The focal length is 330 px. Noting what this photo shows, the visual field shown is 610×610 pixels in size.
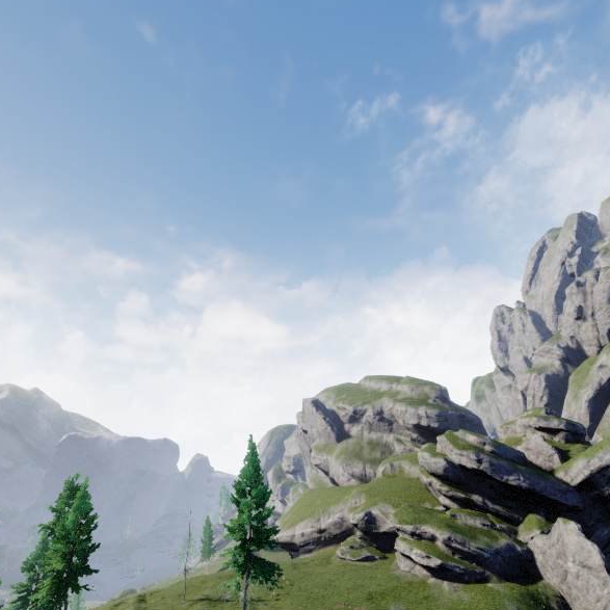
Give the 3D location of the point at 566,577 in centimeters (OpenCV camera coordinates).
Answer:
(2733, 2855, 3455)

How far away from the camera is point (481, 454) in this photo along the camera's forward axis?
44685mm

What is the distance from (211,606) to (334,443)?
4661 cm

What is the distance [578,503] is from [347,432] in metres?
44.9

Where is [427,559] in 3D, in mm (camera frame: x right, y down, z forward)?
(14127, 29477, 38031)

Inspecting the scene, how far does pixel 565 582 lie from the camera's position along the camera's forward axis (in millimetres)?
34540

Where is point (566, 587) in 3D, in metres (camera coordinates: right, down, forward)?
(27.18, 29.48, 34.35)

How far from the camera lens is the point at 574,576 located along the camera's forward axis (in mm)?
33995

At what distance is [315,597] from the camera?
3538cm

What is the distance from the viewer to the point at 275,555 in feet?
238

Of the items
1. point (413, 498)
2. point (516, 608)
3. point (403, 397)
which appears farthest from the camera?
point (403, 397)

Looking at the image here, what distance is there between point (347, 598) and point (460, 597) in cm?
1166

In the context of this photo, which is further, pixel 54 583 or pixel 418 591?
pixel 418 591

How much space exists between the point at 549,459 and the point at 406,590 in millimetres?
26860

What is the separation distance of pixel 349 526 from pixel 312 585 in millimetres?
15273

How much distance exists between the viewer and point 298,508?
5998cm

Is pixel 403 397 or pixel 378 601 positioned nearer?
pixel 378 601

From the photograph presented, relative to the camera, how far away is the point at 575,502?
40643mm

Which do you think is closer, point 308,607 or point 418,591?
point 308,607

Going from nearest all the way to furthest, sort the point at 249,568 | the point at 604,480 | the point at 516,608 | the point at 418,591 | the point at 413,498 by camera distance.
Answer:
the point at 249,568, the point at 516,608, the point at 418,591, the point at 604,480, the point at 413,498

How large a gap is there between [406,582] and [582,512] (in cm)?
2440

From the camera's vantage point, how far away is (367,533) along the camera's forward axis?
161 feet

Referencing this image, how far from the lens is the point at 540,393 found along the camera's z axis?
78.8 metres
